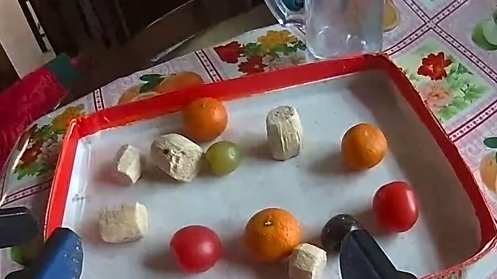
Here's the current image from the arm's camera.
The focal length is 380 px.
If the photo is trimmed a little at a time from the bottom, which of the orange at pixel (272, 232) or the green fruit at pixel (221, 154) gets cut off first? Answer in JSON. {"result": "the orange"}
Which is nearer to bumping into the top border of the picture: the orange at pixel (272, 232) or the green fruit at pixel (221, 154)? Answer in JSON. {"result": "the green fruit"}
